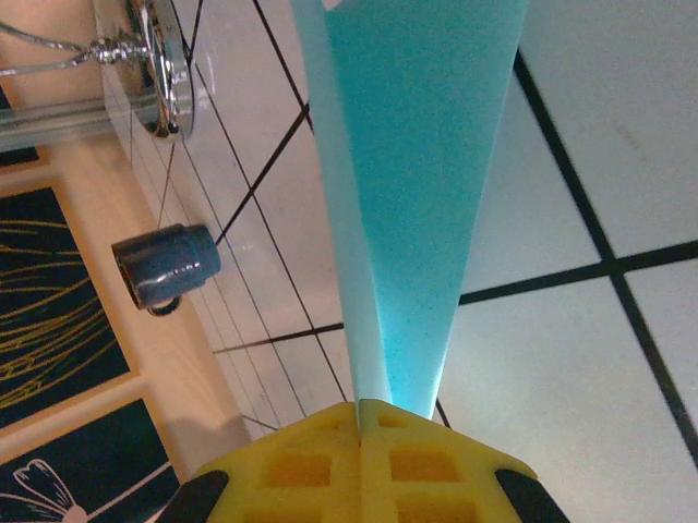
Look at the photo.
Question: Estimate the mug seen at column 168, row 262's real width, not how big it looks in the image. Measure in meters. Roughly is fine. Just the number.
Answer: 0.08

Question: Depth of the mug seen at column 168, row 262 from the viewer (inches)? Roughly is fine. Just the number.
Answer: 15

